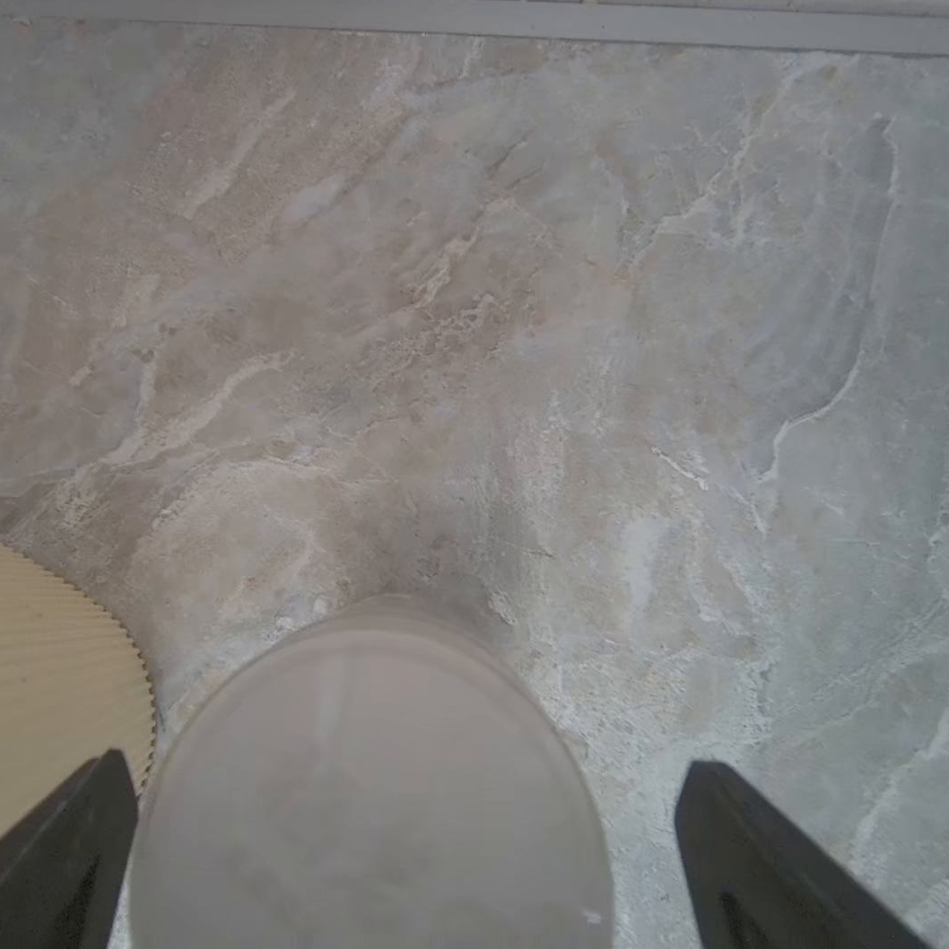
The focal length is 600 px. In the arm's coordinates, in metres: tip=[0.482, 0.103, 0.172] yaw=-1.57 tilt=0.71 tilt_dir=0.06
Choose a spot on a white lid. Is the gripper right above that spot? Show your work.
White lid: pixel (369, 804)
Where the gripper would land: (405, 788)
Gap right in the image ≈ -0.004 m
Gap up in the image ≈ 0.001 m
Image right, in the arm's axes = (cos(yaw), sin(yaw)) = (cos(-1.57), sin(-1.57)) = (0.001, -1.000)
Image up, in the arm's axes = (-sin(yaw), cos(yaw)) = (1.000, 0.001)
Move = gap right · image right + gap up · image up = -0.004 · (0.001, -1.000) + 0.001 · (1.000, 0.001) = (0.001, 0.004) m
New position = tip + move = (0.482, 0.103) + (0.001, 0.004) = (0.483, 0.107) m
Distance to move = √(0.001² + 0.004²) = 0.004 m
Lined up (within 0.02 m)? 0.004 < 0.02, so yes
